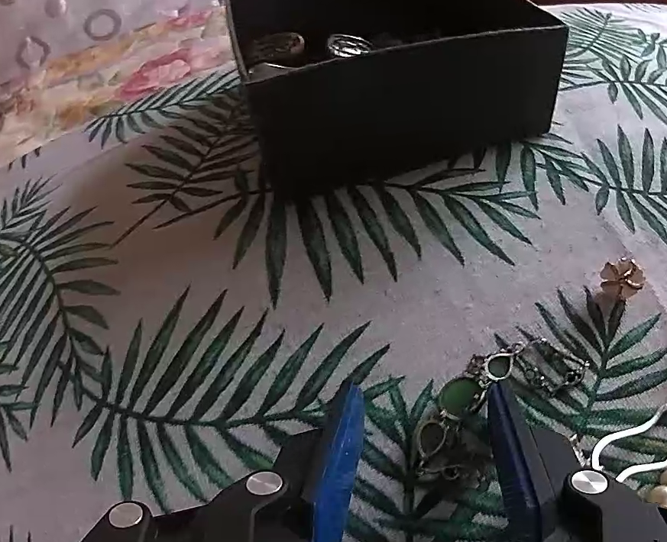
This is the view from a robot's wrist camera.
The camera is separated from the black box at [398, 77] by 15.4 cm.
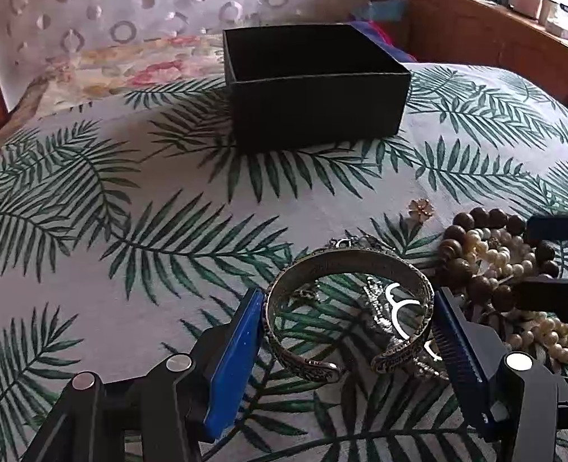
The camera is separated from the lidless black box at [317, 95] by 21.7 cm.
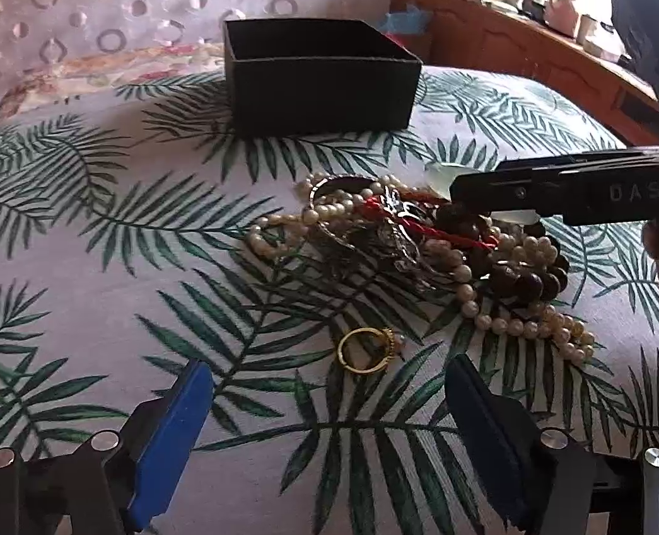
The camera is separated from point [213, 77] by 32.3 cm.
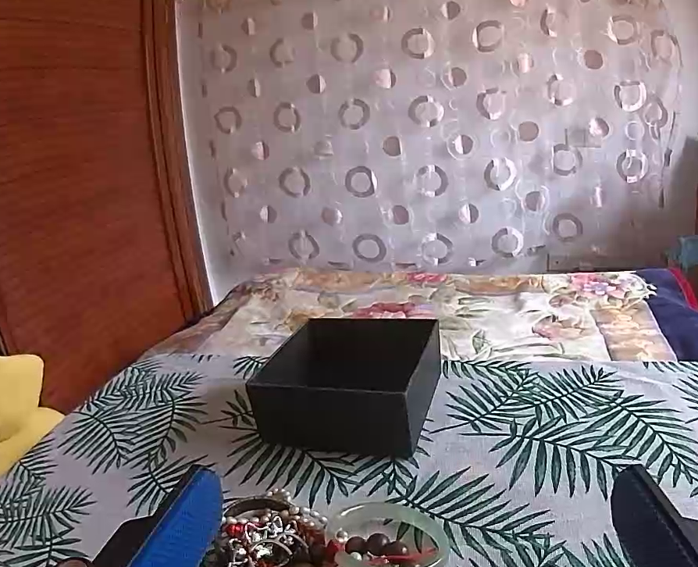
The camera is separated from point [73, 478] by 35.3 cm.
